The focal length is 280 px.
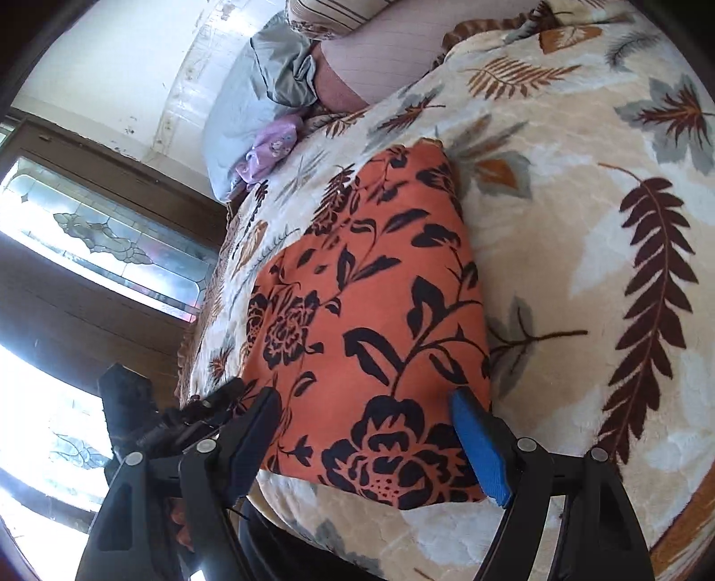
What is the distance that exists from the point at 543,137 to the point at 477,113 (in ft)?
0.315

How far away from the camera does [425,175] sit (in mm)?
181

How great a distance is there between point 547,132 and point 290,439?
1.061 feet

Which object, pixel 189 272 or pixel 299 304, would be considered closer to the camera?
pixel 299 304

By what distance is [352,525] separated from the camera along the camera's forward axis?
0.541ft

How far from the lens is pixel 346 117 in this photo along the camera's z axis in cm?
47.8

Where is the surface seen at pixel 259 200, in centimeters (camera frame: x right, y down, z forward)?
(-27.8, -30.8, 65.9)

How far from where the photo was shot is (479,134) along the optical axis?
21.7cm

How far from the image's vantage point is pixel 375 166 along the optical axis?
223 mm

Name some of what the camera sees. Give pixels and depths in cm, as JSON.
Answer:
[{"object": "blanket", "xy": [581, 268], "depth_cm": 12.3}]

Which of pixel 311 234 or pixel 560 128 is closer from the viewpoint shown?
pixel 560 128

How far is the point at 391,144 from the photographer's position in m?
0.315

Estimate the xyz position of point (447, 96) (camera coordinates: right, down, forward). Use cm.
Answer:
(11.6, -29.8, 27.6)

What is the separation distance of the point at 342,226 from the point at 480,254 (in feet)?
0.381

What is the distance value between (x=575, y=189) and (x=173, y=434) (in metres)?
0.348

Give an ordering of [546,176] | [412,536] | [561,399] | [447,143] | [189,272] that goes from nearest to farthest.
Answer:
[561,399] < [412,536] < [546,176] < [447,143] < [189,272]

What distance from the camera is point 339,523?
0.174m

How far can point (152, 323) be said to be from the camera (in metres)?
0.850
